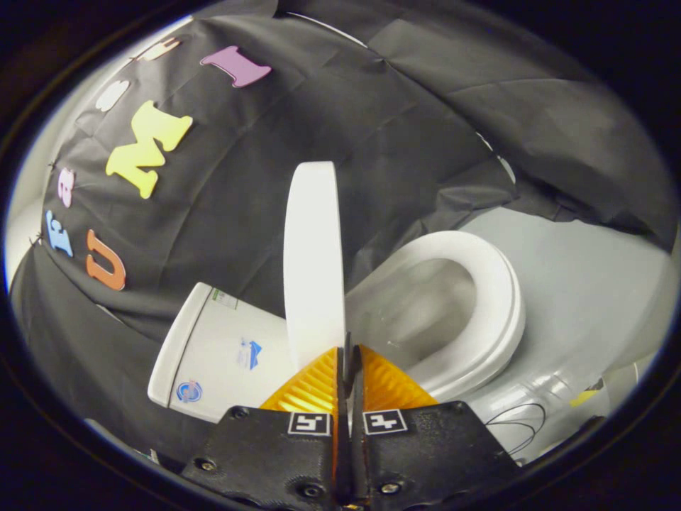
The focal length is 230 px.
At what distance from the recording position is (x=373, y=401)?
81 mm

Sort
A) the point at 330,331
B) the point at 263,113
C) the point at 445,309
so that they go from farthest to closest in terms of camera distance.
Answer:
the point at 263,113
the point at 445,309
the point at 330,331

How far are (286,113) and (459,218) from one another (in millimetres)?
949

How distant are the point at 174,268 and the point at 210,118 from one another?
77.7 cm

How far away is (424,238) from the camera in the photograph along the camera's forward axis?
1.512 ft

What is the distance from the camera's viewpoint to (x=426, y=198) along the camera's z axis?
3.409 ft

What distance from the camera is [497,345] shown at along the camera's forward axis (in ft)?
0.79

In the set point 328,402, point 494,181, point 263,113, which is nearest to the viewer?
point 328,402

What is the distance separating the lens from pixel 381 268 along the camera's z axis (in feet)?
1.59

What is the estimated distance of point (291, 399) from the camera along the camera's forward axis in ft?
0.28

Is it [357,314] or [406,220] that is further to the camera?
[406,220]

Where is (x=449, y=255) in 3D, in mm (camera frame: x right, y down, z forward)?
(205, -1, 397)

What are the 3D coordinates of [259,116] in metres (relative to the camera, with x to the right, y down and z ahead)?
(-0.312, -0.607, 0.666)

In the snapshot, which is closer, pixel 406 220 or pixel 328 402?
pixel 328 402

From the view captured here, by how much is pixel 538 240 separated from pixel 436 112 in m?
0.69

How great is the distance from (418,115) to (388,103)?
0.14 metres

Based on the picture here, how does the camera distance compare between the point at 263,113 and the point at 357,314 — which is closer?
the point at 357,314

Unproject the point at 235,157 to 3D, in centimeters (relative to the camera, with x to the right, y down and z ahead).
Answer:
(-40.5, -43.4, 73.6)

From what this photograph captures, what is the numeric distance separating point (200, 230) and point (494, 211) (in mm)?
1311

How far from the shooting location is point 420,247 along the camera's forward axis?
1.475ft

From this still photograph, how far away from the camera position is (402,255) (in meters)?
0.47

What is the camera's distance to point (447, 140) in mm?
790

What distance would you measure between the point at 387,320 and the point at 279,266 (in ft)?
2.23
